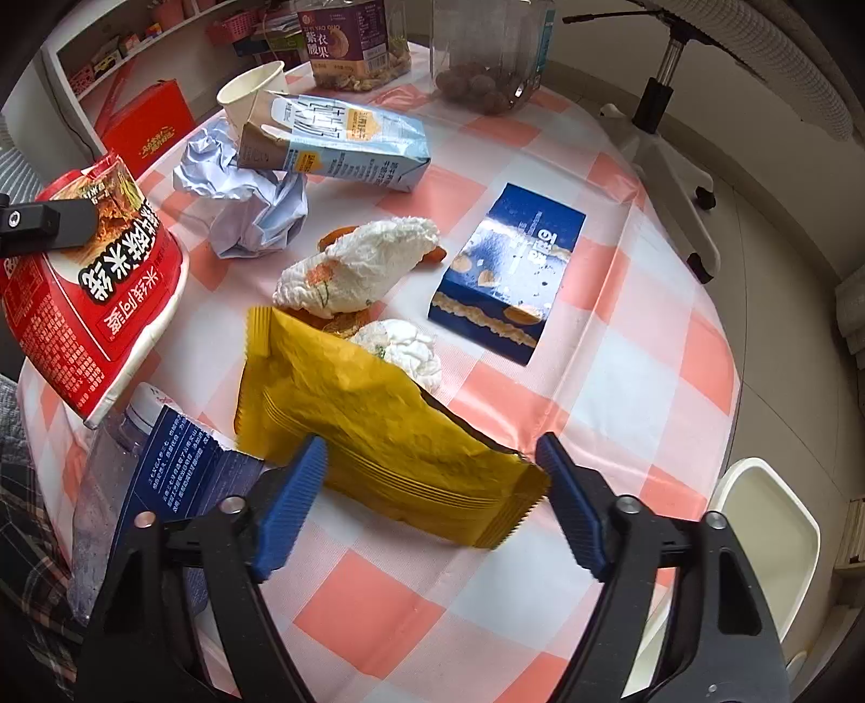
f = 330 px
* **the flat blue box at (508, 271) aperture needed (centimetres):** 5.5
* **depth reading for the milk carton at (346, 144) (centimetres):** 16.8
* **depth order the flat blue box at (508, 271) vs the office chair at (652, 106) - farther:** office chair
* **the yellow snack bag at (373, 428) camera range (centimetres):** 10.9
